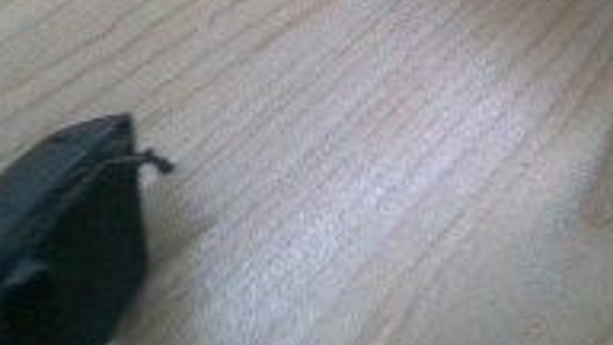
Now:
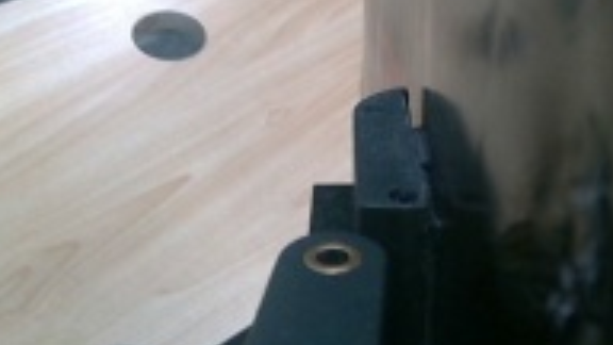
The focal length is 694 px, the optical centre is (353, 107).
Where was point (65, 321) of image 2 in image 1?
out of view
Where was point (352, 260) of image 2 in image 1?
on the gripper
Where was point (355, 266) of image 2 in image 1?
on the gripper
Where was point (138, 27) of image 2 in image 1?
out of view
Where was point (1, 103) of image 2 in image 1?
out of view
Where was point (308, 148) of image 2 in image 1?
out of view
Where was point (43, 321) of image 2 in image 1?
out of view
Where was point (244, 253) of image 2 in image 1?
out of view
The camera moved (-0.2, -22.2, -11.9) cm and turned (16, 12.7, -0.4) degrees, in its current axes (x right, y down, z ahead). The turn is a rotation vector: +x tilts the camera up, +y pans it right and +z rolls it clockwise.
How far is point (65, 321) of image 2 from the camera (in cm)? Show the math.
In image 1: out of view, so can't triangulate
Depth ≈ 33.2 cm
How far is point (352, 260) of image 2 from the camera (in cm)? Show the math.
In image 1: it moves with the camera, so can't triangulate
Depth ≈ 7.4 cm
